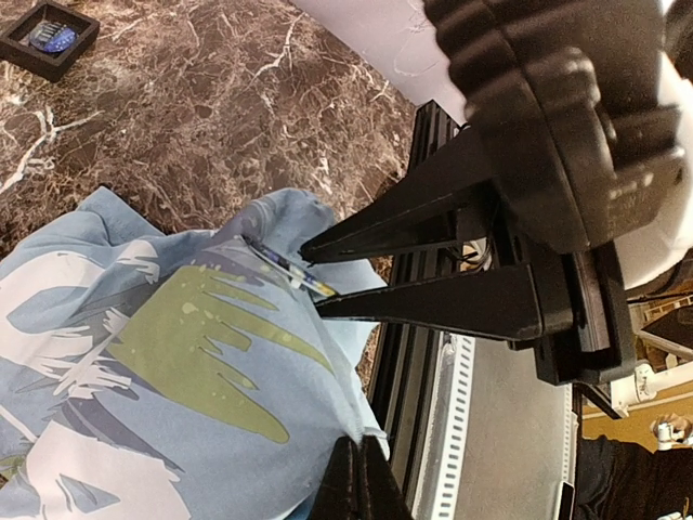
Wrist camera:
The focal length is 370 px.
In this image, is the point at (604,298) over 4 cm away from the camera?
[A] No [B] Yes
[B] Yes
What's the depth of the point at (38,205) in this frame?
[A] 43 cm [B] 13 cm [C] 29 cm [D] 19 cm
[D] 19 cm
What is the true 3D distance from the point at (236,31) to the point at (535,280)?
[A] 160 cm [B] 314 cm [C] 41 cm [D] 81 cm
[C] 41 cm
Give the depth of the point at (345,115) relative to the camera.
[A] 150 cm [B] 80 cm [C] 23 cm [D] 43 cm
[D] 43 cm
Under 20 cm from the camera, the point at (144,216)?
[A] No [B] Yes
[A] No
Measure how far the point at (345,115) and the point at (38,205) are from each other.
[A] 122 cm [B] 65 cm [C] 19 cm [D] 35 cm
[D] 35 cm
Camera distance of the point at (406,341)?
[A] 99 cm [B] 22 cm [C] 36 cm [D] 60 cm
[C] 36 cm
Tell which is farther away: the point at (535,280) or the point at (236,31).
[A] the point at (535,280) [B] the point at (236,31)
[B] the point at (236,31)
